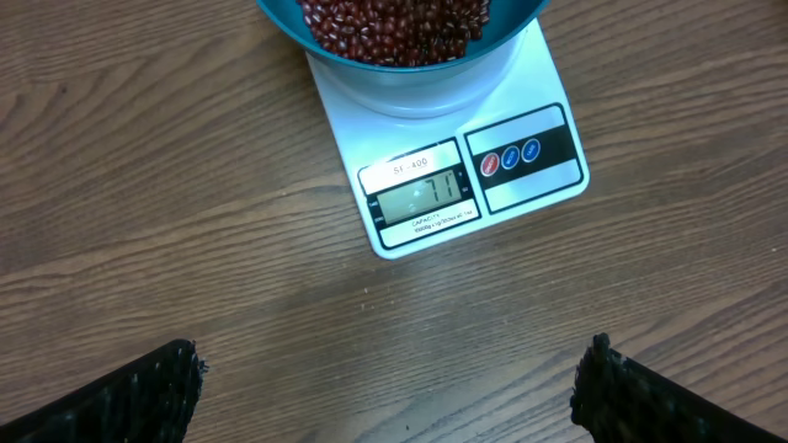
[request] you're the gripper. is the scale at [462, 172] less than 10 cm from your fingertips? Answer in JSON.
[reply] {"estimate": false}
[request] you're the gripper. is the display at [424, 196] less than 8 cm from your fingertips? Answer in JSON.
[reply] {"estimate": false}
